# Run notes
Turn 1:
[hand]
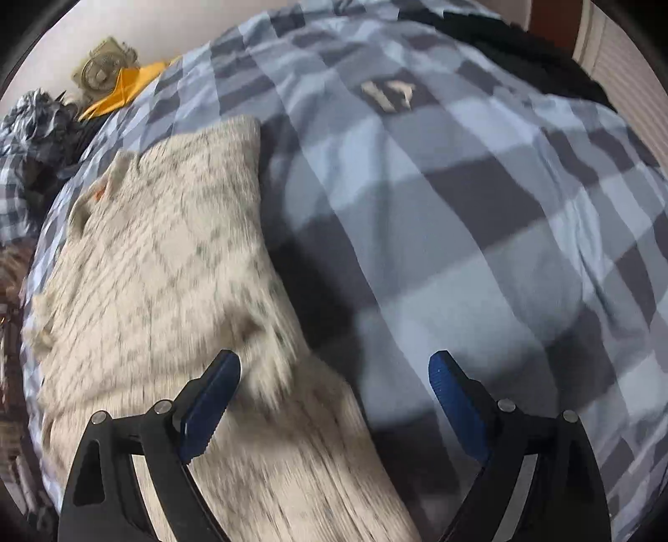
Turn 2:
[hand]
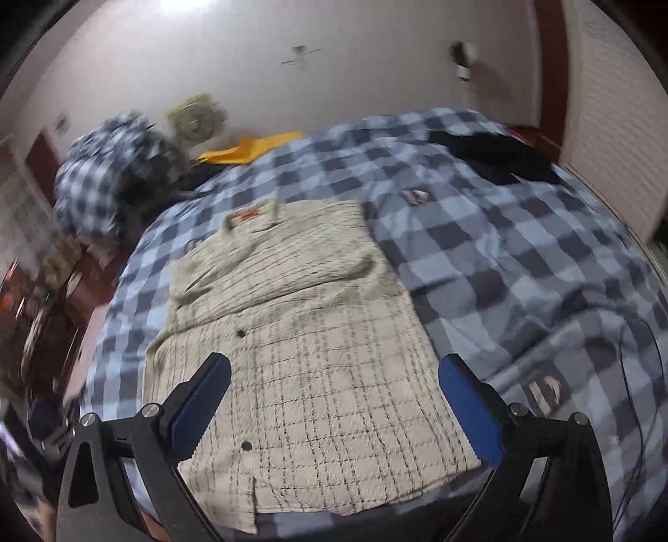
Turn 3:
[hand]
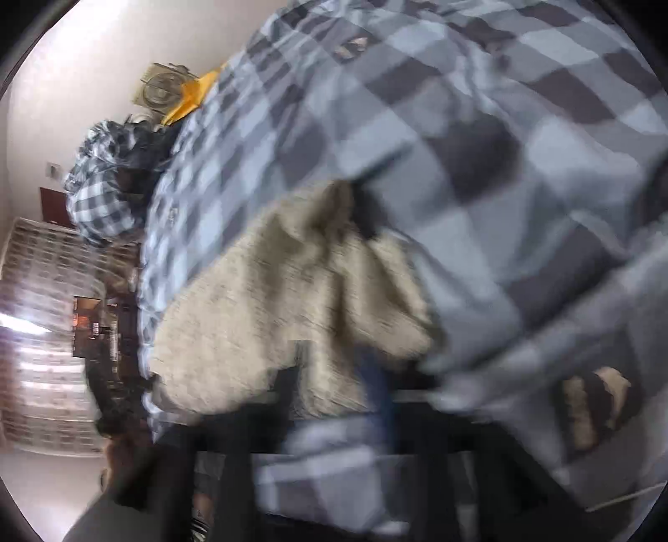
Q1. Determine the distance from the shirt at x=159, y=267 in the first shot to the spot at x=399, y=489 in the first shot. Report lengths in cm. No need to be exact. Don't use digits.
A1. twenty-three centimetres

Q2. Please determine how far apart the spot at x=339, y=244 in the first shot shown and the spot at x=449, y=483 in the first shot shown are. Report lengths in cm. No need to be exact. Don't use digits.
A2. eighteen centimetres

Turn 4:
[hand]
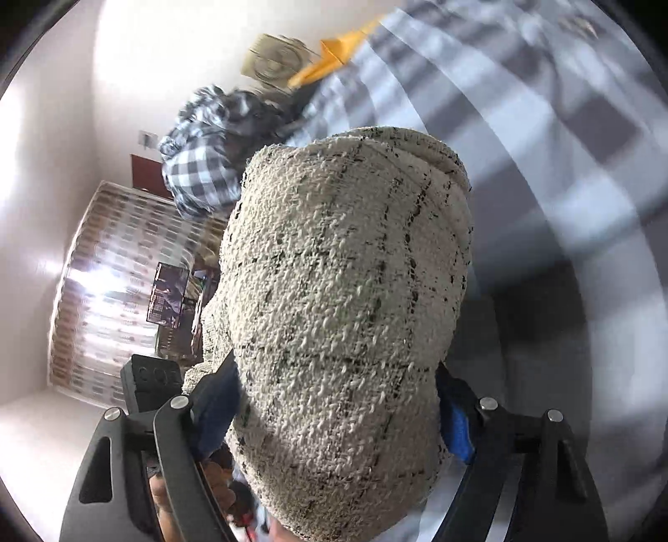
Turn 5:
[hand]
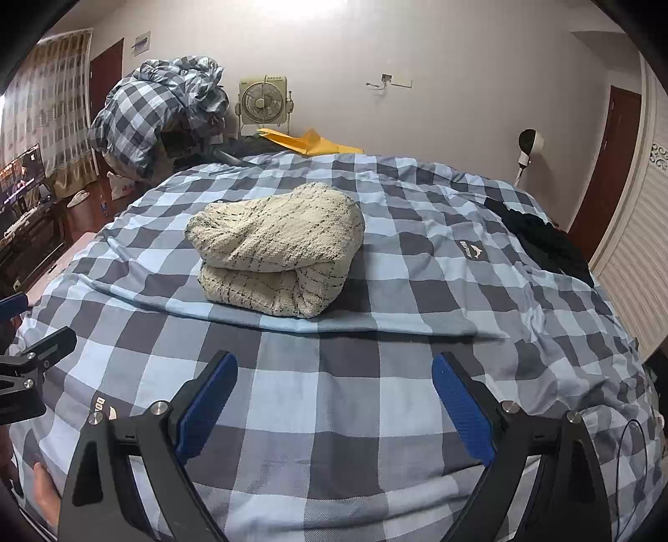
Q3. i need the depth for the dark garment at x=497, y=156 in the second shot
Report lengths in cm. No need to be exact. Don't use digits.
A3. fifty-four centimetres

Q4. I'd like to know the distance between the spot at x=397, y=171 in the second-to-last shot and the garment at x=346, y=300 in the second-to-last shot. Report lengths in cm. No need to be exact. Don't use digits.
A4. six centimetres

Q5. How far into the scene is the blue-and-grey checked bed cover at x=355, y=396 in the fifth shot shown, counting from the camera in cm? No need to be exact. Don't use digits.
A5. twenty-six centimetres

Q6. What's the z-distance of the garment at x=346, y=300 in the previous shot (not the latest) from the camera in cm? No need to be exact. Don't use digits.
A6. eight centimetres

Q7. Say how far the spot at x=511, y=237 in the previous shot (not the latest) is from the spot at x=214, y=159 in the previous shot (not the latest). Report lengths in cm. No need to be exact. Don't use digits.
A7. one hundred forty centimetres

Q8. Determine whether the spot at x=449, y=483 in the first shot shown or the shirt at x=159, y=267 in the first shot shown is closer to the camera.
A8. the spot at x=449, y=483 in the first shot shown

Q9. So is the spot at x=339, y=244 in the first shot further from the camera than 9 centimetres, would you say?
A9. yep

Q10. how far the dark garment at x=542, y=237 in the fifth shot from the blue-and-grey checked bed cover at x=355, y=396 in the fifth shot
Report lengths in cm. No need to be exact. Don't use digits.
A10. sixty-seven centimetres

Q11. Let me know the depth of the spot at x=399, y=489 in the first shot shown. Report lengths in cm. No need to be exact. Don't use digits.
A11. twelve centimetres

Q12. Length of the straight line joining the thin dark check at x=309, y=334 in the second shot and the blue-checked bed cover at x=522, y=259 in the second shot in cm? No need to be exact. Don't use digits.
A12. thirty-eight centimetres

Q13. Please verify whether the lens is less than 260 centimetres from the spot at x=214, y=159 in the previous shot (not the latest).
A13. yep

